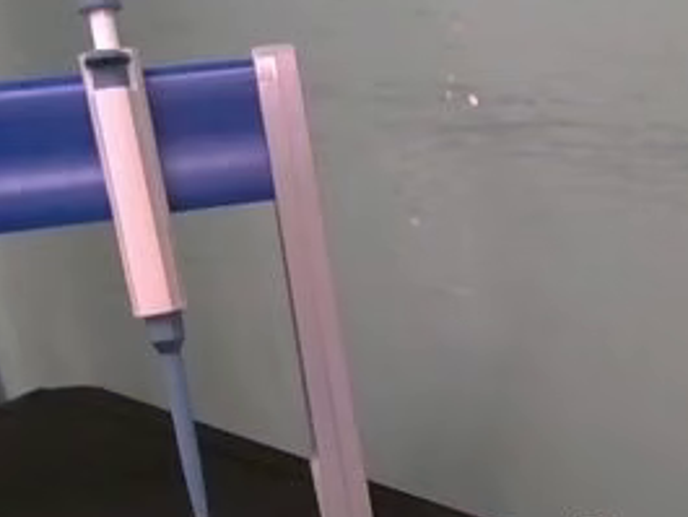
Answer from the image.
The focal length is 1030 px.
**Question:** I need the actual distance from the surface at (284, 81) to the surface at (458, 227), not the on-screen one. Give it in millimeters.
**Answer:** about 429 mm

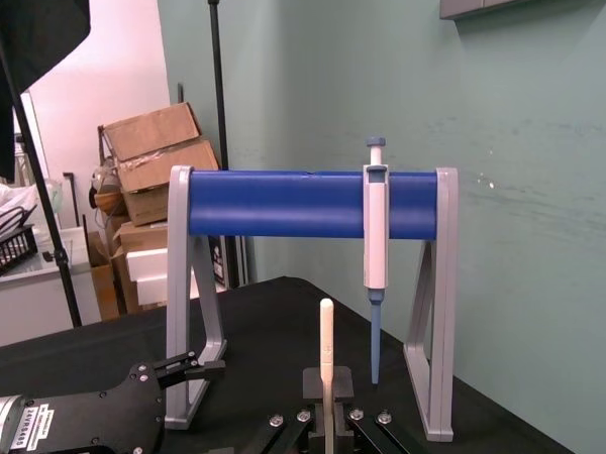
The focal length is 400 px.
**Question:** I need the actual distance from the surface at (470, 140) to the pipette near (377, 229), not the on-screen one. Give it in millimeters.
**Answer:** about 469 mm

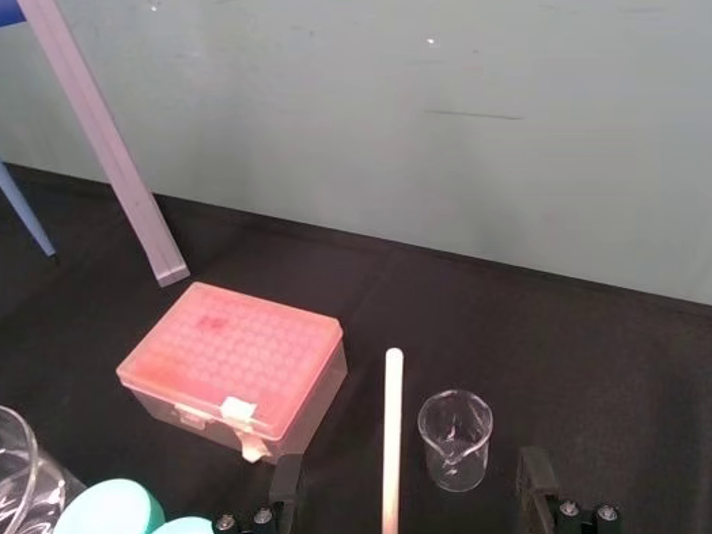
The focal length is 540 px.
**Question:** I need the actual distance from the surface at (666, 392) to the surface at (436, 529), not the on-screen one. Give it in millimeters.
**Answer:** about 171 mm

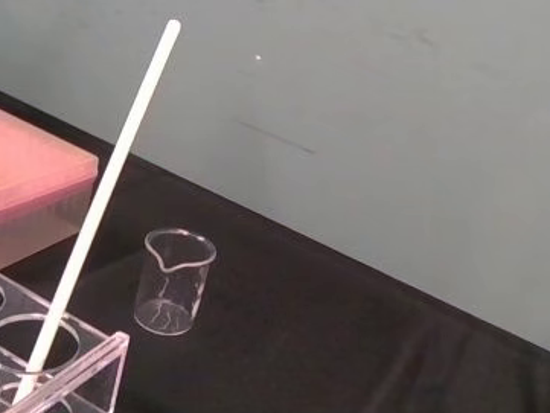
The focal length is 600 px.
**Question:** I need the actual distance from the surface at (241, 252) to the surface at (122, 275), not the on-screen one. Give it in millimeters.
**Answer:** about 98 mm

